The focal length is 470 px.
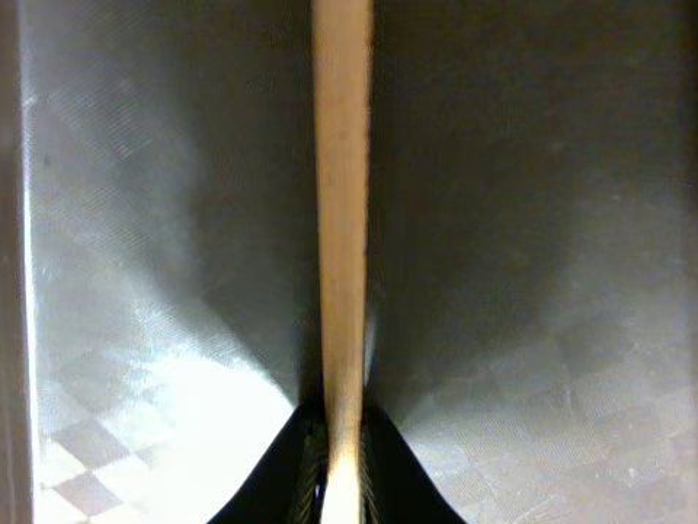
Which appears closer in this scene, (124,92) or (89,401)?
(124,92)

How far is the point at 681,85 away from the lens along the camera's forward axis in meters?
0.063

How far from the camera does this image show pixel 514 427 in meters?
0.094

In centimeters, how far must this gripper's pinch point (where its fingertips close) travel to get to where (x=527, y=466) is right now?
4.1

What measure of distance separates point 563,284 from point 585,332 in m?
0.012

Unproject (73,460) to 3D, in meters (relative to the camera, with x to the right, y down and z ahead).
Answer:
(-0.058, 0.042, 0.098)

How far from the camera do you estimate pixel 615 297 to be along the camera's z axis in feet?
0.261

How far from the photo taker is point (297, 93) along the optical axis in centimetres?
6.4

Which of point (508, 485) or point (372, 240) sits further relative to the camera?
point (508, 485)

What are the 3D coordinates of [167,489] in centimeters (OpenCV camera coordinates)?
(-4.0, 5.0, 10.3)

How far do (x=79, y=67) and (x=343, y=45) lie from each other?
3.5cm

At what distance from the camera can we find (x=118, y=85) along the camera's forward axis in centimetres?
6.3

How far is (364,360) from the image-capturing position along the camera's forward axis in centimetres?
8.6

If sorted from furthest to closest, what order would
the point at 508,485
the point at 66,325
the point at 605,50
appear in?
the point at 508,485, the point at 66,325, the point at 605,50

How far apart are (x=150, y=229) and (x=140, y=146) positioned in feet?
0.043

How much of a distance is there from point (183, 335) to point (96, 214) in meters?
0.025

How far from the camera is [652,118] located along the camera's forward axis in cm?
6.5

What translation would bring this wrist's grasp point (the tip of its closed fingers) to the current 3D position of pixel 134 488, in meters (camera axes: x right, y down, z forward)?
(-0.045, 0.016, 0.007)

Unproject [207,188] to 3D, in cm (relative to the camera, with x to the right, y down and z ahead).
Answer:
(-2.1, -1.1, 7.0)

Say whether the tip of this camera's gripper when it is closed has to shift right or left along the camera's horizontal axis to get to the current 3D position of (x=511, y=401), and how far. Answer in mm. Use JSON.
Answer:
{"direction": "right", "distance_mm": 33}

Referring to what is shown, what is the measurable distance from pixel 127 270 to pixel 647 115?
3.20 inches

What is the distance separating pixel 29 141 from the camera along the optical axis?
0.217ft

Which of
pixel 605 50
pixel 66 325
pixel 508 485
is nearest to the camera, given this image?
pixel 605 50

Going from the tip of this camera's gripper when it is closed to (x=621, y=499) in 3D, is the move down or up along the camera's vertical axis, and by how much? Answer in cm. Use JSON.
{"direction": "down", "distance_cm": 1.9}

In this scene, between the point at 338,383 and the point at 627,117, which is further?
the point at 338,383

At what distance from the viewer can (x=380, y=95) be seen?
0.212ft

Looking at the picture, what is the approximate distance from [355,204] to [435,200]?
1.2 centimetres
